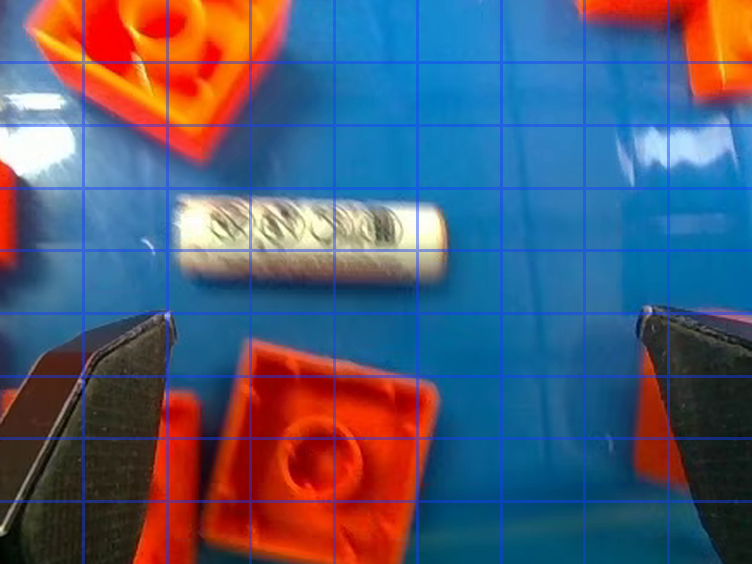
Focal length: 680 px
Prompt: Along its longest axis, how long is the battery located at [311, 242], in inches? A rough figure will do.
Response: 2 in

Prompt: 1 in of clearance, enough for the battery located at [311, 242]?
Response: yes

